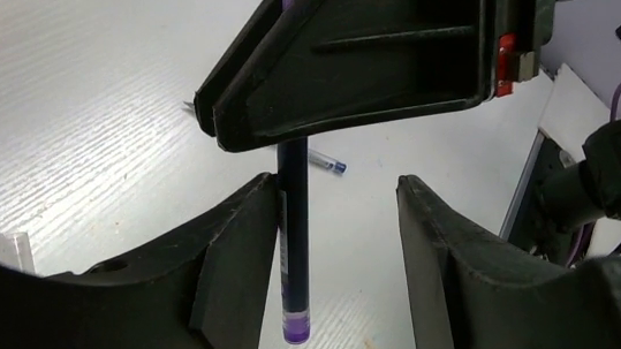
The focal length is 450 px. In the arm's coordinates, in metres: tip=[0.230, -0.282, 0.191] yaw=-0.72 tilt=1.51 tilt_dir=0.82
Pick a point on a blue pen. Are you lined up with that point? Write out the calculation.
Blue pen: at (292, 152)
Spot straight below the gripper: (199, 305)
Error right in the image ≈ -0.020 m (measured parallel to the ground, though from here the point appears right of the landing spot)
Error up in the image ≈ 0.001 m
Image right, in the arm's axes = (cos(yaw), sin(yaw)) = (cos(-0.72), sin(-0.72)) = (0.752, -0.659)
Image up, in the arm's axes = (-sin(yaw), cos(yaw)) = (0.659, 0.752)
Move = error right × image right + error up × image up = -0.020 × (0.752, -0.659) + 0.001 × (0.659, 0.752) = (-0.014, 0.014) m
Target = tip + move = (0.230, -0.282) + (-0.014, 0.014) = (0.216, -0.268) m
Length of the move = √((-0.014)² + 0.014²) = 0.01980 m
Lined up (within 0.02 m)? 0.01980 < 0.02, so yes
